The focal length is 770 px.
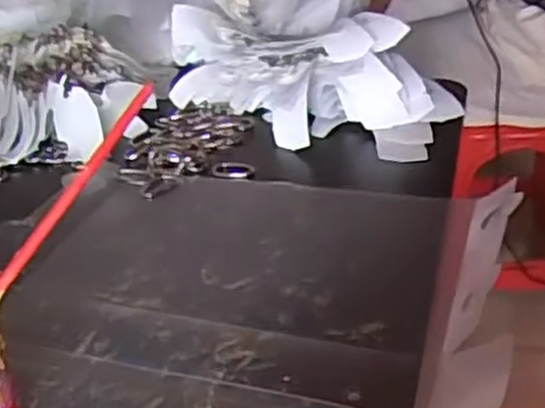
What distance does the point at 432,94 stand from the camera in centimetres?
63.6

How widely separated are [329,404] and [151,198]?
0.256 meters

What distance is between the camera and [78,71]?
2.317ft

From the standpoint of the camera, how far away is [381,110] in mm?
630

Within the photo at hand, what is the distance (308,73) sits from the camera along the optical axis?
2.179 ft

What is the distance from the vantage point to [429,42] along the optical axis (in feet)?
4.457

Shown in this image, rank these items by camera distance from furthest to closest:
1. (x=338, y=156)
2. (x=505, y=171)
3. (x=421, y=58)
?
(x=505, y=171) > (x=421, y=58) > (x=338, y=156)

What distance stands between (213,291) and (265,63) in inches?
11.72

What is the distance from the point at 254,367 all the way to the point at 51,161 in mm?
331

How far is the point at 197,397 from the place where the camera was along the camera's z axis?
394 mm

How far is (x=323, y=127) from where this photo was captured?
0.659 metres

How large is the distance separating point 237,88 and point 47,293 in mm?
303

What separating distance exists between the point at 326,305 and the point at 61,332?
0.156 metres

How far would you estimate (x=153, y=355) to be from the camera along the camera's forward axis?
1.391 ft

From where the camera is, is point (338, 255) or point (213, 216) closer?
point (338, 255)

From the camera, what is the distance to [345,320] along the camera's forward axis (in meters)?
0.436

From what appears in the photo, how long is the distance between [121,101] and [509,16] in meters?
0.842

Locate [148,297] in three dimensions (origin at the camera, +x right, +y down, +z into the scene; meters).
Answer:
(-0.077, 0.058, 0.472)

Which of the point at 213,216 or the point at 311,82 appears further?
the point at 311,82

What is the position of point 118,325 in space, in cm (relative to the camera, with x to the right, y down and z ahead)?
(-9.1, 7.2, 44.9)

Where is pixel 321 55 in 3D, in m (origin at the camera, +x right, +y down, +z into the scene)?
(0.042, -0.129, 0.664)

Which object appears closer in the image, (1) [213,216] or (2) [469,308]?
(2) [469,308]

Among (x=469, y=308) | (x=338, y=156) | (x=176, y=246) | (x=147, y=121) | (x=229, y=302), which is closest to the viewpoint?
(x=469, y=308)
